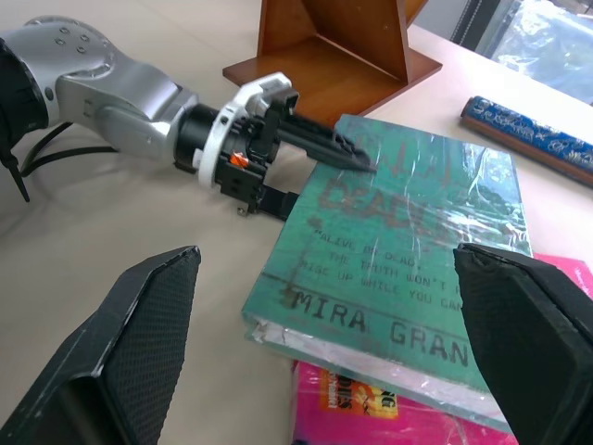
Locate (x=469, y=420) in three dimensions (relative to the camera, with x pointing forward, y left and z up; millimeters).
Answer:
(180, -89, -99)

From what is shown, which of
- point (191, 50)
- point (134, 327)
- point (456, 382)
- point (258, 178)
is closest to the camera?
point (134, 327)

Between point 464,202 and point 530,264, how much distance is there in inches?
7.59

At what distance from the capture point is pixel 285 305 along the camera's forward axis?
18.7 centimetres

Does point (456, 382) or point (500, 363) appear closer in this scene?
point (500, 363)

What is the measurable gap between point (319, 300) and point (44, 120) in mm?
210

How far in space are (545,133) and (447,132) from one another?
0.364ft

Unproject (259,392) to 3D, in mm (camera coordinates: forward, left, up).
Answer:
(204, 18, -96)

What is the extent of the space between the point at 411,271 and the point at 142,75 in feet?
0.71

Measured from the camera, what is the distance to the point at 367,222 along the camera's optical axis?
23.3 centimetres

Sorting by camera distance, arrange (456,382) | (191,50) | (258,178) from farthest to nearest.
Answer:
(191,50) > (258,178) > (456,382)

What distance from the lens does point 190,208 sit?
28.2cm

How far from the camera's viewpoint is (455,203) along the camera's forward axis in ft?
0.82

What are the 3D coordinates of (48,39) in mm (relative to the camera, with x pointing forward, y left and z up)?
(227, 153, 116)

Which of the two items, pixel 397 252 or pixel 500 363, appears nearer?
pixel 500 363

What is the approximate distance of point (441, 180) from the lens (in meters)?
0.27

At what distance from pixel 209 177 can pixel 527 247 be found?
0.21 metres

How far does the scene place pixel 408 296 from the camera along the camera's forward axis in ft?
0.65

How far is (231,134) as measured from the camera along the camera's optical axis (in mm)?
252

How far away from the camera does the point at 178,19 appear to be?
0.51 meters

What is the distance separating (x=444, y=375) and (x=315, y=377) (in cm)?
6.3

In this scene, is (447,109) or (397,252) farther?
(447,109)

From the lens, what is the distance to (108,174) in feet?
0.96
